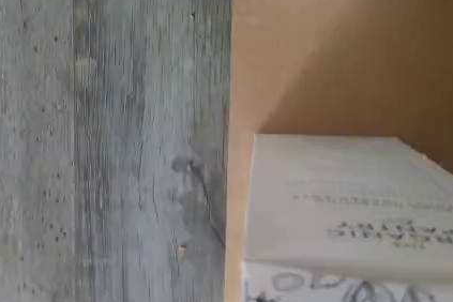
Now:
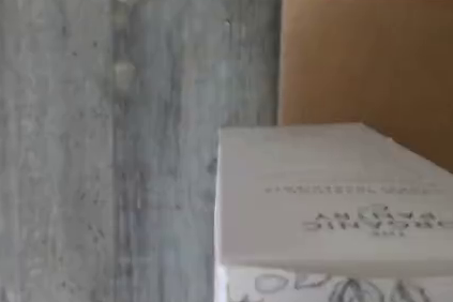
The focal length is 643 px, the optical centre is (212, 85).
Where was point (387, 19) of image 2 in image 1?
[340, 8]
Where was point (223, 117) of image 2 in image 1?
[187, 113]
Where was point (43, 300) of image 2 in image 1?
[4, 300]
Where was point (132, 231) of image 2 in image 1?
[94, 231]
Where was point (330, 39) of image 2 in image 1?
[281, 28]
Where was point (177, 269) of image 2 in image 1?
[140, 270]
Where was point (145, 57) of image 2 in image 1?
[107, 52]
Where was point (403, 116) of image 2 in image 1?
[358, 109]
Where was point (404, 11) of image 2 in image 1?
out of view
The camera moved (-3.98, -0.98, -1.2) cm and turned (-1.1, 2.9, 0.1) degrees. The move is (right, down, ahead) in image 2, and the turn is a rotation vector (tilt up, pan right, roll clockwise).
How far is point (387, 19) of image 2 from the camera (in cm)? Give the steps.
In image 1: (340, 8)
Lens distortion: small
Without the rotation = (340, 8) rotated by (1.1, -2.9, -0.1) degrees = (307, -4)
Shift in x = 307 − 387 = -80 px
Pixels from centre = 307 − 212 = 95 px
Depth = (focal length × move right − pixels from centre × move ahead) ÷ shift = (643 × (-3.98) − 95 × (-1.2)) ÷ (-80) = (-2559.14 − (-114)) ÷ (-80) = -2445.14 ÷ (-80) = 30.6 cm
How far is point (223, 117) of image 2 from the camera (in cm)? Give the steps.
In image 1: (187, 113)
Lens distortion: small
Without the rotation = (187, 113) rotated by (1.1, -2.9, -0.1) degrees = (154, 101)
Shift in x = 154 − 223 = -69 px
Pixels from centre = 154 − 212 = -58 px
Depth = (focal length × move right − pixels from centre × move ahead) ÷ shift = (643 × (-3.98) − (-58) × (-1.2)) ÷ (-69) = (-2559.14 − 69.6) ÷ (-69) = -2628.74 ÷ (-69) = 38.1 cm
